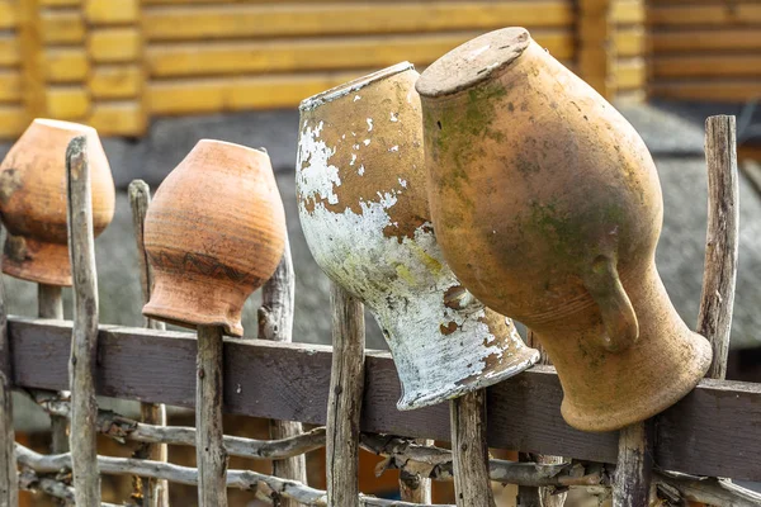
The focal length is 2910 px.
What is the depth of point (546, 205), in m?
2.216
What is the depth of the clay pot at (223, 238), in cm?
258.7
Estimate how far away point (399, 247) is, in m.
2.366
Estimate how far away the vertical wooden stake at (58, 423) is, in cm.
295.8
